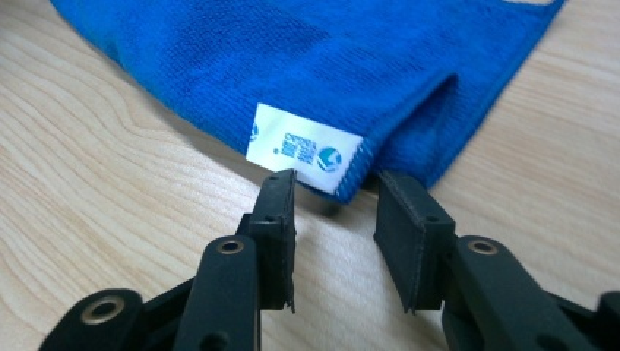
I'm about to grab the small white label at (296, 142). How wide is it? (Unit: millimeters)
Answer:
That'd be about 15 millimeters.
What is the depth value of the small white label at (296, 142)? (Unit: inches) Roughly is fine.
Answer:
Around 4 inches.
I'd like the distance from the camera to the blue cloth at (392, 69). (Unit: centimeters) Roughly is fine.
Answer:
I'd estimate 13 centimeters.
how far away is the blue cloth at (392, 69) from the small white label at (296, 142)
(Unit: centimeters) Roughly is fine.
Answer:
Somewhere around 6 centimeters.
